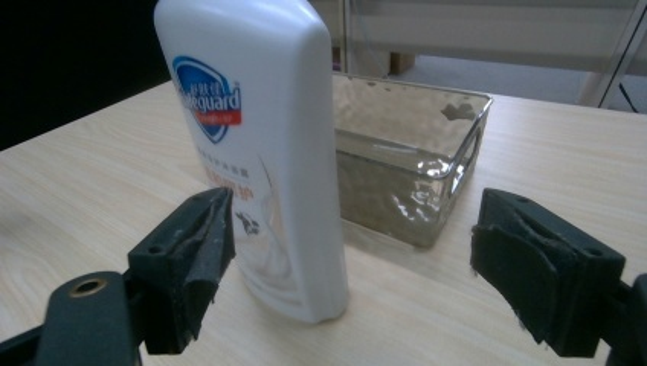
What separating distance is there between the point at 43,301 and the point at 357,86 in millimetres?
365

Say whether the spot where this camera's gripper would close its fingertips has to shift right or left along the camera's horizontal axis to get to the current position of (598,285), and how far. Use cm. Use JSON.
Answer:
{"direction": "right", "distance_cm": 4.5}

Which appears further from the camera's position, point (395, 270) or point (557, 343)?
point (395, 270)

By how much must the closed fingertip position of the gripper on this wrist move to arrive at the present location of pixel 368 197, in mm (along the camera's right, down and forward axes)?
(29, 3, 161)

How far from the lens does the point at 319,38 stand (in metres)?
0.121

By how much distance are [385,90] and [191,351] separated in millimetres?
315

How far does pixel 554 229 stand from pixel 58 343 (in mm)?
94

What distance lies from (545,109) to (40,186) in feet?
2.151

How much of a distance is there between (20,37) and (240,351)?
3.516 feet

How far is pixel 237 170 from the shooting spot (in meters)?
0.162

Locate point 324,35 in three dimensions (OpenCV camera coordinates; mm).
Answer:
(1, -55, 123)

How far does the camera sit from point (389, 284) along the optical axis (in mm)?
252

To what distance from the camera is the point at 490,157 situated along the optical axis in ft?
1.218

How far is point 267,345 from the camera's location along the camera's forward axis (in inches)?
8.75

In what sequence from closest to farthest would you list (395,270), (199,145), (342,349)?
(199,145)
(342,349)
(395,270)

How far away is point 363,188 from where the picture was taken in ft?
0.882

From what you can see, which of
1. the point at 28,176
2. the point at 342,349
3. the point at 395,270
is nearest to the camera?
the point at 342,349

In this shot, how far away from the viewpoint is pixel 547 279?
70 mm

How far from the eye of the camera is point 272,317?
0.781 ft

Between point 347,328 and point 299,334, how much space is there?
33 mm

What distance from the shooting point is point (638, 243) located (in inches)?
10.43

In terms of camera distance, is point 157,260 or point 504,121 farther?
point 504,121

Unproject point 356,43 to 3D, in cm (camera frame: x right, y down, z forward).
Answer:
(17.0, -70.3, 165.1)

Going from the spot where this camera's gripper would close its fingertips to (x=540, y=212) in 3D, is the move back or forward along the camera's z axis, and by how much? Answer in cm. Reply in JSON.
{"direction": "back", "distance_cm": 3.3}

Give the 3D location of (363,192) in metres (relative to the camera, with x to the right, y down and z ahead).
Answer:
(0.034, 0.007, 0.272)

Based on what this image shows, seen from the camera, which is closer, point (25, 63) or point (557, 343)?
point (557, 343)

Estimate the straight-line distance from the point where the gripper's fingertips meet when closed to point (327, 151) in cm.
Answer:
4.6
